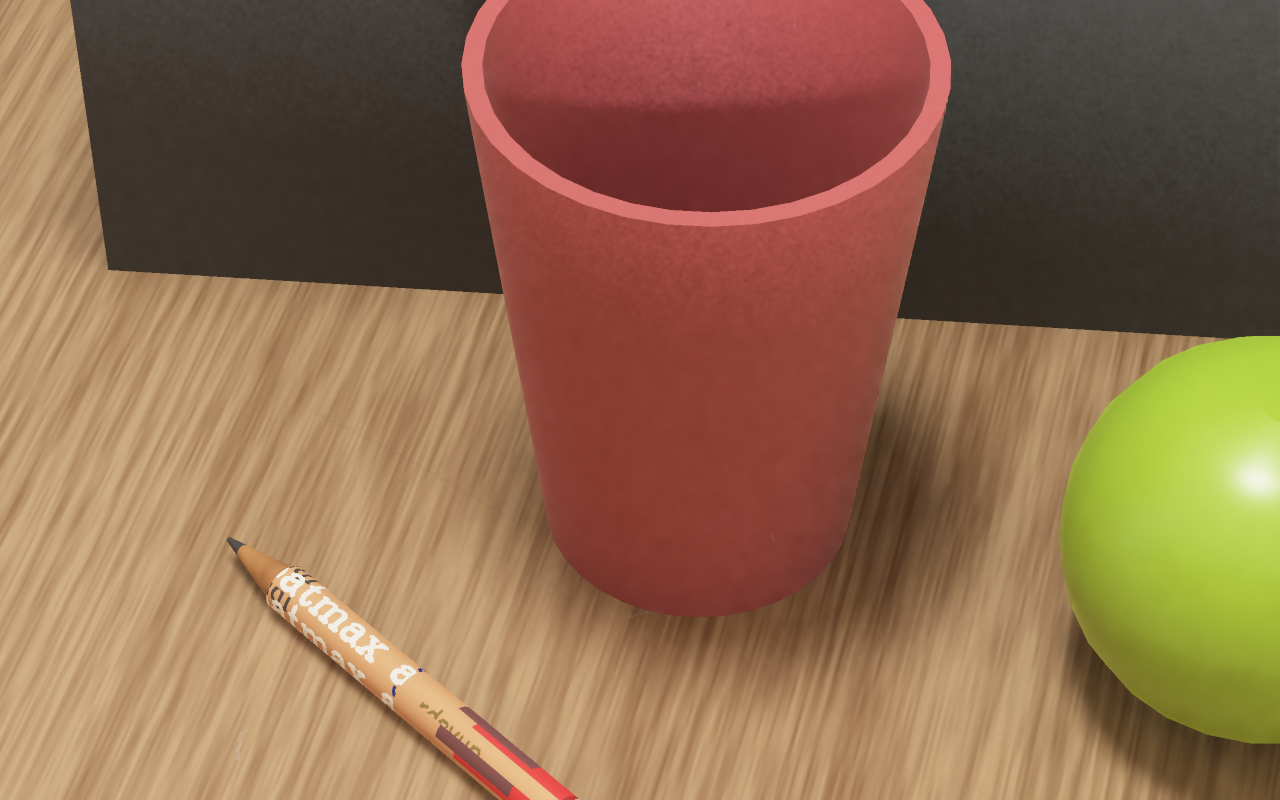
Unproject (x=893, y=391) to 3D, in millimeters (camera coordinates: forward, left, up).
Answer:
(598, -43, 1)

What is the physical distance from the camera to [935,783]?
53.8 cm

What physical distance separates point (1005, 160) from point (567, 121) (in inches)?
3.13

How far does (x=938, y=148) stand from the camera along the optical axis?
58.3 centimetres

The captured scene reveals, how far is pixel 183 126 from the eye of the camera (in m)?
0.59

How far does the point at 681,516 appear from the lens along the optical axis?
21.30 inches

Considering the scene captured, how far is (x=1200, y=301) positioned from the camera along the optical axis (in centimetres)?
60.1

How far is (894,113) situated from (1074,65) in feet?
0.16

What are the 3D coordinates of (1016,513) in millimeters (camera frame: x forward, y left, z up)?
(578, -61, -18)

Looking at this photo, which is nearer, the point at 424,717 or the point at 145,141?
the point at 424,717

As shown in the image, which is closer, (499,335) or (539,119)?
(539,119)

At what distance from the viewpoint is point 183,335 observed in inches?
23.90

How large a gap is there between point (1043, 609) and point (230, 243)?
0.510ft

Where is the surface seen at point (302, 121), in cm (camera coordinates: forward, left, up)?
(59.1, 5.6, 4.6)

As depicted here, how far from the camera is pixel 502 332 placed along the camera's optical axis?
608 mm

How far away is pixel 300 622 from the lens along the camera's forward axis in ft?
1.82

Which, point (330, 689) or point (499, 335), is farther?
point (499, 335)

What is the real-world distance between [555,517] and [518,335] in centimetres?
4.1

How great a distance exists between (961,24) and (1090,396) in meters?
0.07

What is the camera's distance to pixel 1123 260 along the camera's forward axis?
0.60m

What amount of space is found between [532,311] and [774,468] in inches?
1.76
